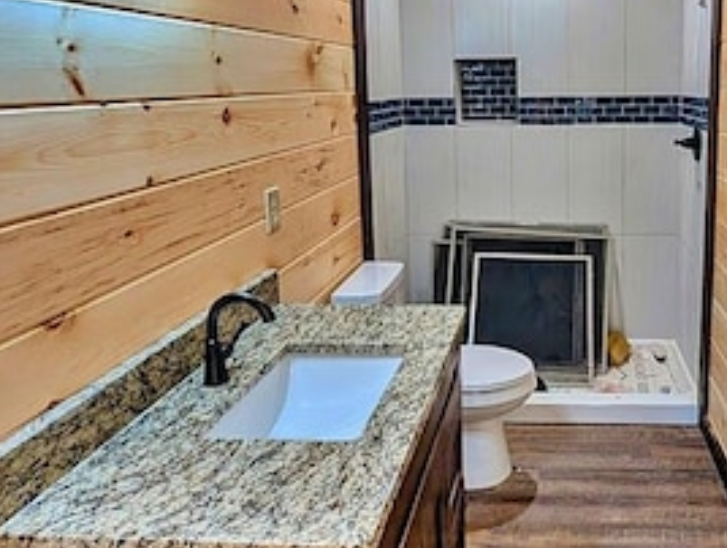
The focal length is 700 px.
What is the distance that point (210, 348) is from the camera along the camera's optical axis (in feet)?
4.91

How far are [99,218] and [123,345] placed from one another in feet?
0.80

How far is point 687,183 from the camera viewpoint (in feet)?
9.74

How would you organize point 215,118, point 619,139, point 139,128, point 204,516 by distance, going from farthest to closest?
point 619,139
point 215,118
point 139,128
point 204,516

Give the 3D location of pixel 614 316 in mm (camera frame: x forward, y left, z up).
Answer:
(3405, -1280, -210)

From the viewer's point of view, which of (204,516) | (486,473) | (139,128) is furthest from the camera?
(486,473)

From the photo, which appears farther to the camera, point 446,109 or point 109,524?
point 446,109

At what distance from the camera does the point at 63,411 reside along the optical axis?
1.23 metres

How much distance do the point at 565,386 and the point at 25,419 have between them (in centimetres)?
235

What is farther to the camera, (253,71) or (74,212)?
(253,71)

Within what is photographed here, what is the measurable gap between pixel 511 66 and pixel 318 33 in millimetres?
1405

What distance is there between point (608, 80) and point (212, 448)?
2.66 m

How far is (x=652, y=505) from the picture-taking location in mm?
2329

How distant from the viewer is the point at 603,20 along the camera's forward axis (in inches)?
122

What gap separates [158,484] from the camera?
3.87 feet

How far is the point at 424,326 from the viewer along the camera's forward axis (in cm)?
175

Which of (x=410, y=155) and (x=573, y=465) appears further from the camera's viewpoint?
(x=410, y=155)

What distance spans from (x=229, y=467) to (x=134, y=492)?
0.13 m

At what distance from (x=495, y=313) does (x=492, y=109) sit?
1.01 meters

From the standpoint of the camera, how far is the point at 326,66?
90.6 inches

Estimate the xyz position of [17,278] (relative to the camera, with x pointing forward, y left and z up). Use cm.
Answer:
(113, 46, 1)

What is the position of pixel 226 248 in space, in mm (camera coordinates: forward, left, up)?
(1729, 284, 73)

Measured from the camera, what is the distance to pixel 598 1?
307cm
